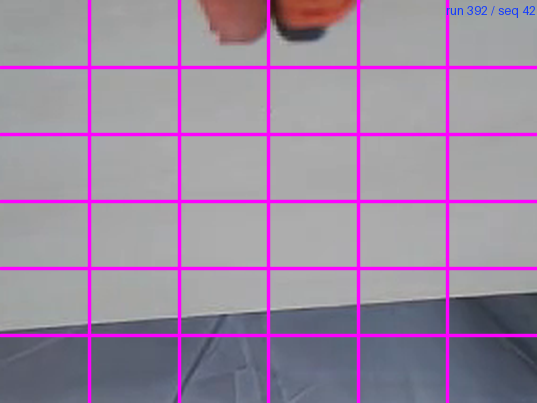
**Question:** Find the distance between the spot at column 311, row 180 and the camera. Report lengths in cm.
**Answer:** 53.4

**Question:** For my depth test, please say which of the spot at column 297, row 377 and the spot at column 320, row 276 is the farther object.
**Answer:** spot at column 297, row 377

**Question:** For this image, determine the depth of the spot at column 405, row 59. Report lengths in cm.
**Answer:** 44.0

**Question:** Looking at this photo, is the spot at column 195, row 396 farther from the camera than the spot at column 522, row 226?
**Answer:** yes

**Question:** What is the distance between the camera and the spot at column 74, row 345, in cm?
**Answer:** 83.7

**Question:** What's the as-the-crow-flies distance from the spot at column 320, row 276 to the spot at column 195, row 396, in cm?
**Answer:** 22.5

